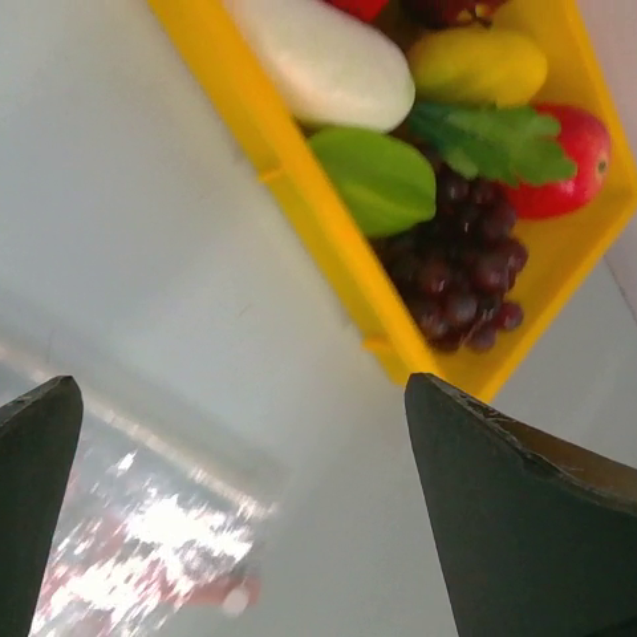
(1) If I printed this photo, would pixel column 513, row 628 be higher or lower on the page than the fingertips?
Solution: Lower.
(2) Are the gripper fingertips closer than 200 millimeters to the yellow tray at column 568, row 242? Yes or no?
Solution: No.
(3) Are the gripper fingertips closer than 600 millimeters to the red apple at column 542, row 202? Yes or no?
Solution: Yes.
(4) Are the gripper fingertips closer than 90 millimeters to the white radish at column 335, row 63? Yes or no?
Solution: No.
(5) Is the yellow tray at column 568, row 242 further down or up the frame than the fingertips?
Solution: Up.
